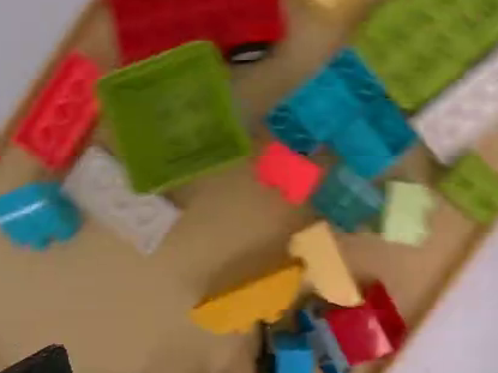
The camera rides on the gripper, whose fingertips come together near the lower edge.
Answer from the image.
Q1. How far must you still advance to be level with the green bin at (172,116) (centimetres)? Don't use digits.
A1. seventeen centimetres

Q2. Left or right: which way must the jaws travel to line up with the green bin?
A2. left

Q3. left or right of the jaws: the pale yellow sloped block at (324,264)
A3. right

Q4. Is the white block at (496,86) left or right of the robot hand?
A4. right

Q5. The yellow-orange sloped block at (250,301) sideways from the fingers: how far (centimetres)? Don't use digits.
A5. three centimetres left

